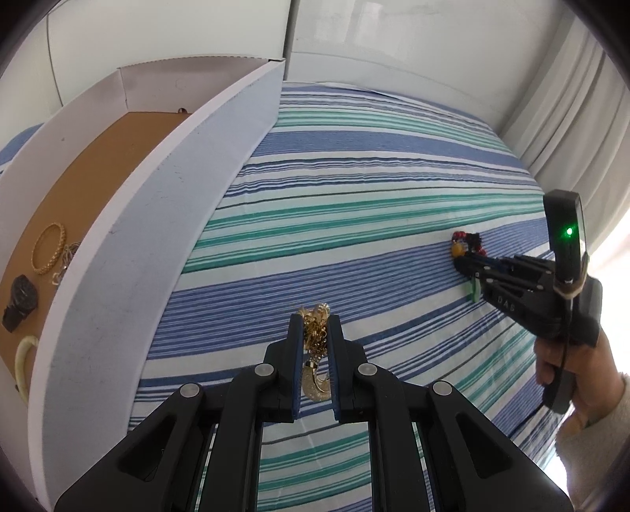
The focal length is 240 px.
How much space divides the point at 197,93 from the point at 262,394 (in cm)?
37.6

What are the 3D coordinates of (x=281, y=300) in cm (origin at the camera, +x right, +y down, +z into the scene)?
(-2.4, 3.1, 18.6)

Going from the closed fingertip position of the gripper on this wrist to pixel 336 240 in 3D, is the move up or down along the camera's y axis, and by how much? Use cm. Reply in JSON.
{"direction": "up", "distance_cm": 5.3}

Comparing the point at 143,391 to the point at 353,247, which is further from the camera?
the point at 353,247

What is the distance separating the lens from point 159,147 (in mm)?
114

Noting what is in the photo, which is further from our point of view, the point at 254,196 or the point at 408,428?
the point at 254,196

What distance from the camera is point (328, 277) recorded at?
0.662 ft

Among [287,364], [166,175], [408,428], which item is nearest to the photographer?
[408,428]

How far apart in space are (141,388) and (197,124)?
196 mm

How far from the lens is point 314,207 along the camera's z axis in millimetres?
236

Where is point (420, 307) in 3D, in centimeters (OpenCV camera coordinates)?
(9.7, 4.2, 20.2)

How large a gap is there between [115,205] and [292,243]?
147 mm

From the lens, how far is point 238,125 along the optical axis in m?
0.193

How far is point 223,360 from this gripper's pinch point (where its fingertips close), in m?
0.079

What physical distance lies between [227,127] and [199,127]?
48mm

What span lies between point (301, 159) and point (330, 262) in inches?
5.43

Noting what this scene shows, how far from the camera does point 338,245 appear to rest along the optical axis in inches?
8.63

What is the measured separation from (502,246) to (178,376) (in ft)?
1.311

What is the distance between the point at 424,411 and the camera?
60 mm

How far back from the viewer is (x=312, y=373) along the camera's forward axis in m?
0.107

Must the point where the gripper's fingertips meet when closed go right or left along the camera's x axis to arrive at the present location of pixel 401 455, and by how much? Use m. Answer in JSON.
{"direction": "right", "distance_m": 0.022}

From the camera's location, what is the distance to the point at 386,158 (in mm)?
303

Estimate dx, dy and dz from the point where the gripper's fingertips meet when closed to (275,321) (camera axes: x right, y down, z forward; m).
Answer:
(-0.028, 0.011, 0.047)

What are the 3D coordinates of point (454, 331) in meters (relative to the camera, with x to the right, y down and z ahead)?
(0.134, 0.067, 0.196)

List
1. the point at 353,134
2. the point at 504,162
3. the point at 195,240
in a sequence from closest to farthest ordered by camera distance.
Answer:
the point at 195,240 < the point at 353,134 < the point at 504,162

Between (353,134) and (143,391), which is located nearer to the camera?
(143,391)

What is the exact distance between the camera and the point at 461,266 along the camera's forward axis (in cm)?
22.4
